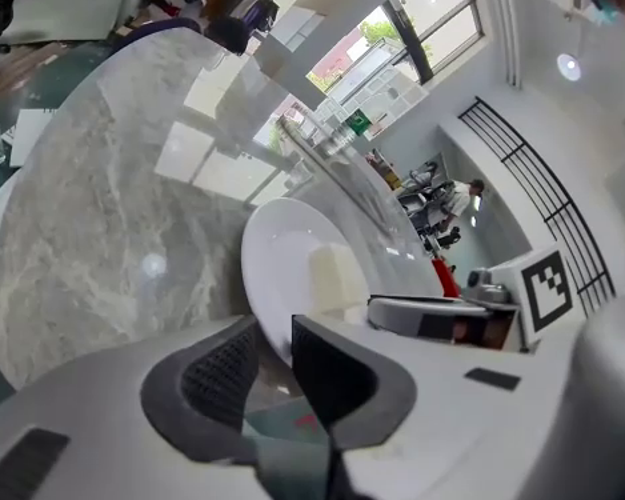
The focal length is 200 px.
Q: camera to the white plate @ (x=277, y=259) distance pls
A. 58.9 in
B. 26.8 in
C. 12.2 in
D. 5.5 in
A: D.
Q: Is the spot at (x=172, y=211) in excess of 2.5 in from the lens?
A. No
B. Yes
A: B.
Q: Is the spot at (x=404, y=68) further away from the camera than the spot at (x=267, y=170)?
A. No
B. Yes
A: B.
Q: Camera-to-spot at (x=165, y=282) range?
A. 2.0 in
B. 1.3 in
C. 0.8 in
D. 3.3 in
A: D.
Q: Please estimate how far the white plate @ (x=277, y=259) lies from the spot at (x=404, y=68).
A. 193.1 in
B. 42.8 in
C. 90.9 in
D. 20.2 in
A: A.
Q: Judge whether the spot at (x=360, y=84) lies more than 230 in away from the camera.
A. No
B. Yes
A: A.
